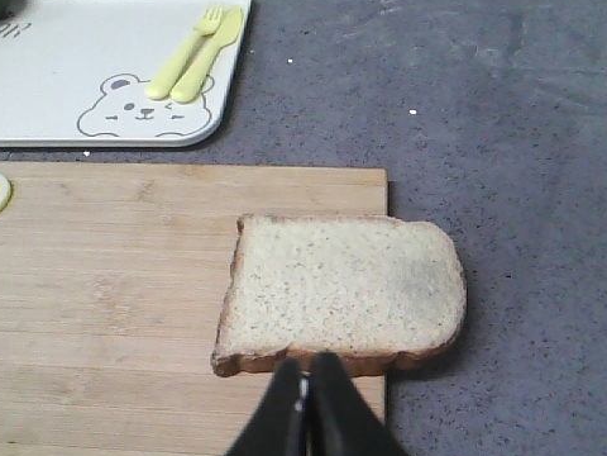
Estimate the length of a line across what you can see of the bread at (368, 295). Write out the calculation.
Physical span: about 13.5 cm
Opposite edges: (226, 295), (464, 295)
Apparent span = 464 - 226 = 238 px
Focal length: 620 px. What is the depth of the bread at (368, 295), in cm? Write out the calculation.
Distance = focal length * physical span / apparent span = 620 * 13.5 / 238 = 35.2 cm
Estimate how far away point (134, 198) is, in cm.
44.2
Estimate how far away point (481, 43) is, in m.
0.581
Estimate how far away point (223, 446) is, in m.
0.316
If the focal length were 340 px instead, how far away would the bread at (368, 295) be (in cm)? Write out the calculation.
Distance = focal length * physical span / apparent span = 340 * 13.5 / 238 = 19.3 cm
